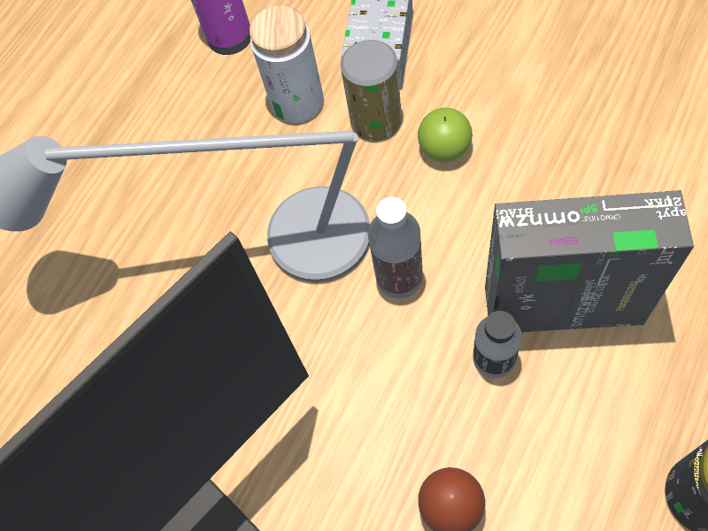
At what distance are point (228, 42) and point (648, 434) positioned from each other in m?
0.718

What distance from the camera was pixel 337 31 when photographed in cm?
111.1

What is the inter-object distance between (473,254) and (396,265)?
13.7 cm

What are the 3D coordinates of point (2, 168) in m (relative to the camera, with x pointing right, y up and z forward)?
(-0.334, 0.092, 0.767)

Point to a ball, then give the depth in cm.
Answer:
(451,500), 77.2 cm

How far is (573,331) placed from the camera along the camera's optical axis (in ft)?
2.950

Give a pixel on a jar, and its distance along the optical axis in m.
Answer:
(287,63), 0.939 m

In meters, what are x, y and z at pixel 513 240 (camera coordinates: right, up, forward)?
(0.145, 0.023, 0.734)

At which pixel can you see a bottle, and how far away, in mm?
[396,249], 827 mm

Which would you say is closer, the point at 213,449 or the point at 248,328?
the point at 248,328

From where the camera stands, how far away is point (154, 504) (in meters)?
0.712

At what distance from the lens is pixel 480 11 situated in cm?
110.1

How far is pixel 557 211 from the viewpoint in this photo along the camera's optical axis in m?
0.741

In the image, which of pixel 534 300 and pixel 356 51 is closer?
pixel 534 300

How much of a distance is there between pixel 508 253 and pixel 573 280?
90mm

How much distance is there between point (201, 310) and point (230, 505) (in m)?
0.367

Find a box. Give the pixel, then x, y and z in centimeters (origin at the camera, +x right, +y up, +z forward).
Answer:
(585, 259), at (21.0, 0.5, 73.3)

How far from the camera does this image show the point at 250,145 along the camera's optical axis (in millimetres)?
782

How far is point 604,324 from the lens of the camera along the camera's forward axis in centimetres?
88.8

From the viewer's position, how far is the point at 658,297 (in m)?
0.822

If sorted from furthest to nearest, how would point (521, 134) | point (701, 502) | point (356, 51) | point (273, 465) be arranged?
point (521, 134) → point (356, 51) → point (273, 465) → point (701, 502)
